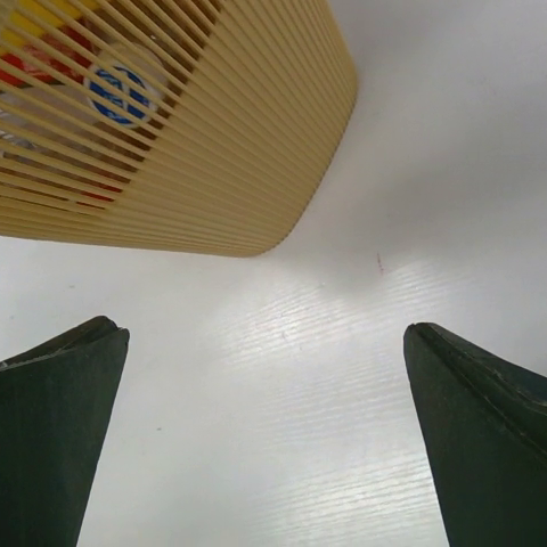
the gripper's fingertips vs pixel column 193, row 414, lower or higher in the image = higher
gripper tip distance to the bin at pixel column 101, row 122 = 10.5 centimeters
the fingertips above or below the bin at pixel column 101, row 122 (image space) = below
